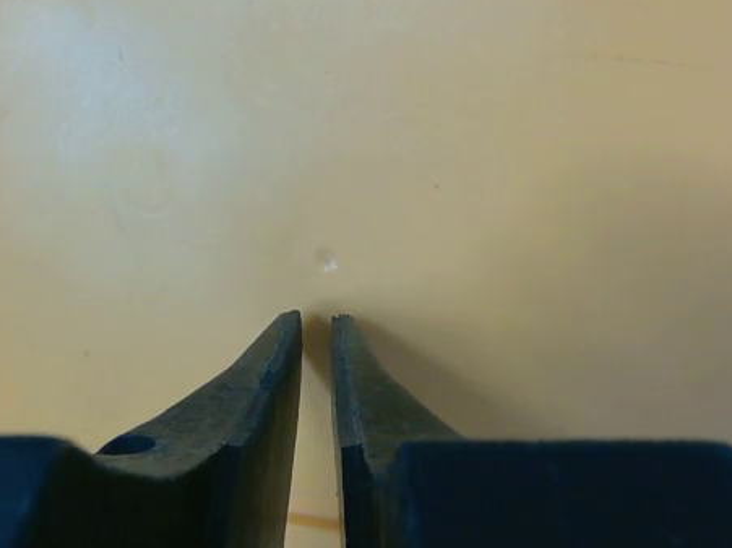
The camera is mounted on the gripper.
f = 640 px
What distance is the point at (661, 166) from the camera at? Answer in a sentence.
Measured from the camera, the point at (661, 166) is 127 millimeters away.
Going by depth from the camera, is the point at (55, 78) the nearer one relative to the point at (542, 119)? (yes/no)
no
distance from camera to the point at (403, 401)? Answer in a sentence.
The distance from the camera to the point at (403, 401) comes out to 94 millimeters.
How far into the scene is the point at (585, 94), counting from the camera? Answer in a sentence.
Measured from the camera, the point at (585, 94) is 126 millimeters away.
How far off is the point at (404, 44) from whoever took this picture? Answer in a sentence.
The point at (404, 44) is at a depth of 131 millimeters.
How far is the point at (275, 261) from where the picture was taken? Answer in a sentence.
The depth at the point at (275, 261) is 149 millimeters.
